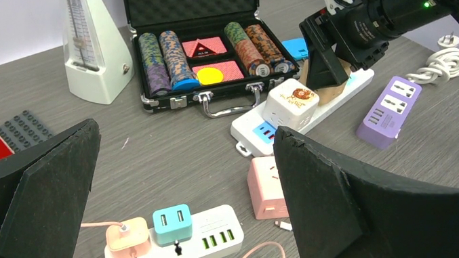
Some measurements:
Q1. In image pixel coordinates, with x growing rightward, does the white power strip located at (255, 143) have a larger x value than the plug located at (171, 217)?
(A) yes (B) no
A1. (A) yes

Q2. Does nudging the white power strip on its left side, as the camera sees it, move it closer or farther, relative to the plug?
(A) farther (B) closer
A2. (A) farther

